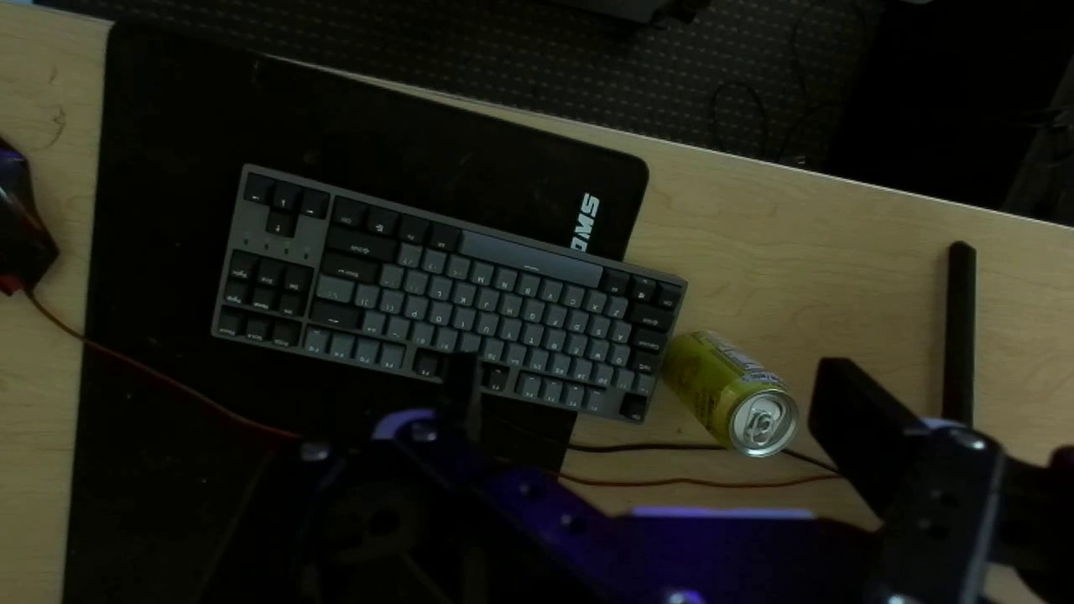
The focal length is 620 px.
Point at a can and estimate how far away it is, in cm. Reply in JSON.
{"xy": [724, 381], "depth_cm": 46.4}
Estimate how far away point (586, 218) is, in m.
0.52
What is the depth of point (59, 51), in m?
0.42
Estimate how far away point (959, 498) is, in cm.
9.1
